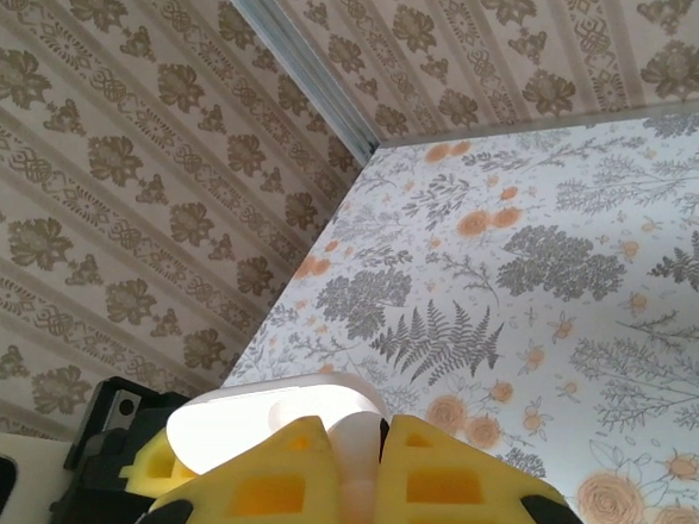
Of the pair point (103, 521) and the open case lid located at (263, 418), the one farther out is point (103, 521).
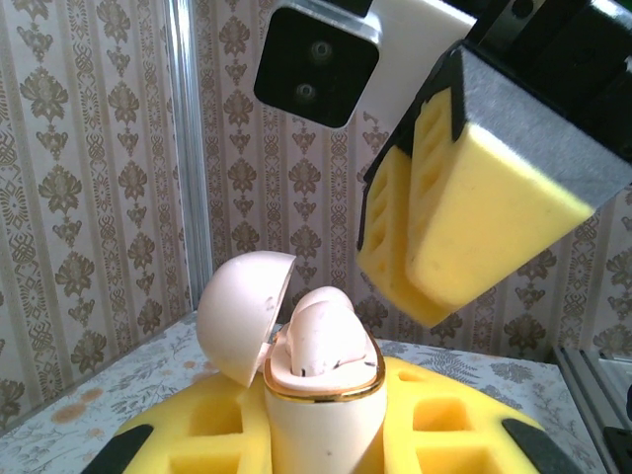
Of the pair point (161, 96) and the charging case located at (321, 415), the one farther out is point (161, 96).
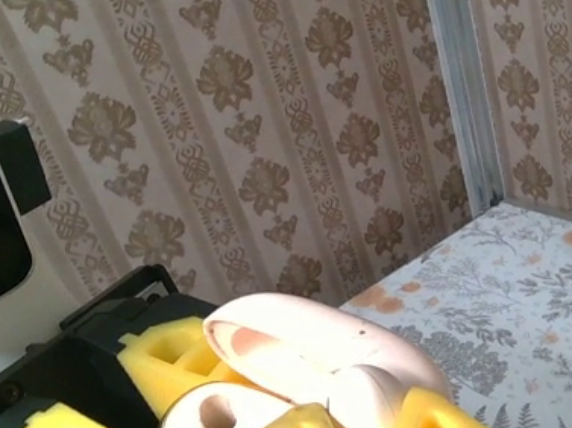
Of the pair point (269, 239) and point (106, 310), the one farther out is point (269, 239).
